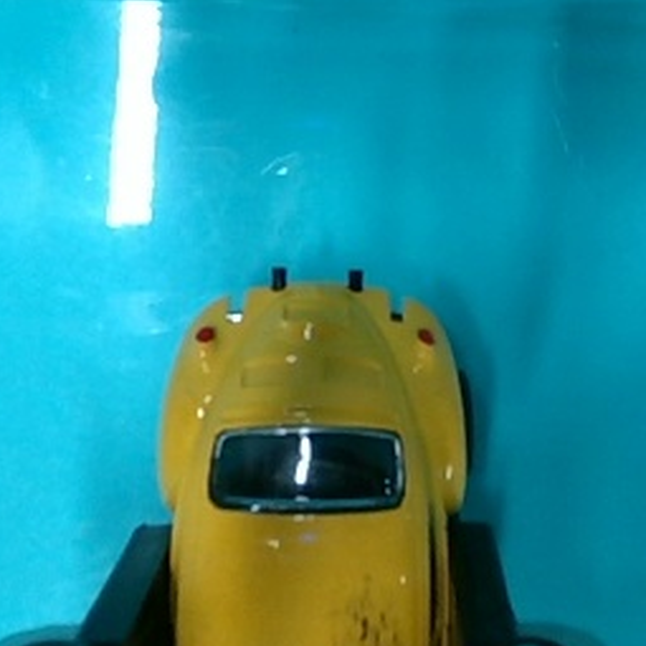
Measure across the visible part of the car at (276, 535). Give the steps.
Actual size ≈ 4.0 cm
Edges: (173, 535), (447, 535)
Size in pixels = 447 - 173 = 274 px
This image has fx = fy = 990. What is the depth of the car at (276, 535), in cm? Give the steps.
Depth = focal length × actual size / size in pixels = 990 × 4.0 / 274 = 14.5 cm
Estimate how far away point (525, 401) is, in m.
0.186
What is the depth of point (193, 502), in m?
0.139
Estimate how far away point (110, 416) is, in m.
0.184
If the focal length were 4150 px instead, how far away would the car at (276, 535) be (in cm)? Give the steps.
Depth = focal length × actual size / size in pixels = 4150 × 4.0 / 274 = 60.6 cm
